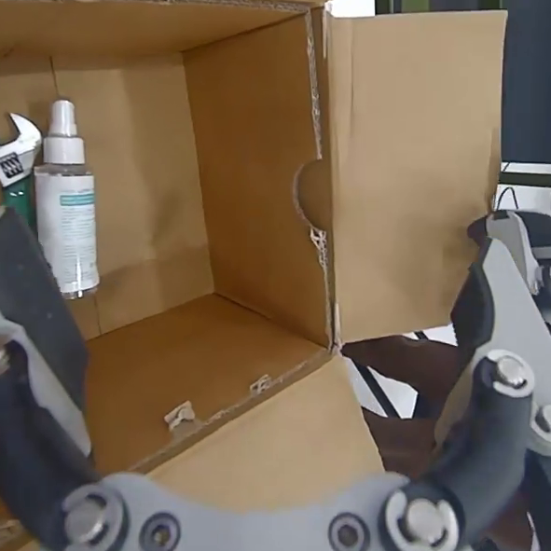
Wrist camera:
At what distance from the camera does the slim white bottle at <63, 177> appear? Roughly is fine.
Close to 306 mm.
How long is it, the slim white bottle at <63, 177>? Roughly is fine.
I'd guess 139 mm.
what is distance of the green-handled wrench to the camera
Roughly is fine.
It's 307 mm away.
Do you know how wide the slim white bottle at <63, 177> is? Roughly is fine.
Maybe 39 mm.
